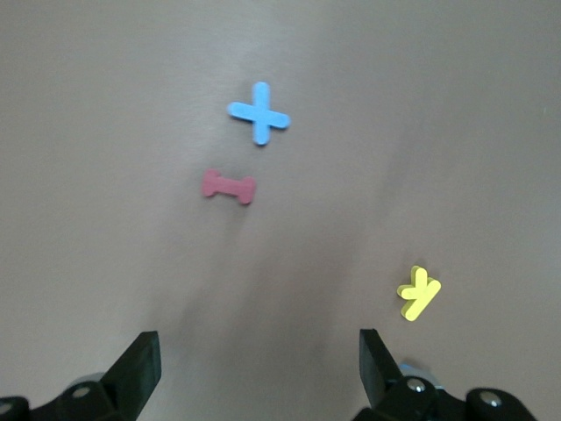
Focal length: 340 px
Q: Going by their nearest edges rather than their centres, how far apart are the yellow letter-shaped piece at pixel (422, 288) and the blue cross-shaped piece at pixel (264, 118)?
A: around 12.6cm
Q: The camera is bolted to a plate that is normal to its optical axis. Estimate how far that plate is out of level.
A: around 7 degrees
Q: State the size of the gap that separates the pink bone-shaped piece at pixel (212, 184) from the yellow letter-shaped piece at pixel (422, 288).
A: around 11.5cm
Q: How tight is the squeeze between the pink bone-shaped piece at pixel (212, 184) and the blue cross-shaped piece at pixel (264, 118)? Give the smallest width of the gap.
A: around 2.0cm
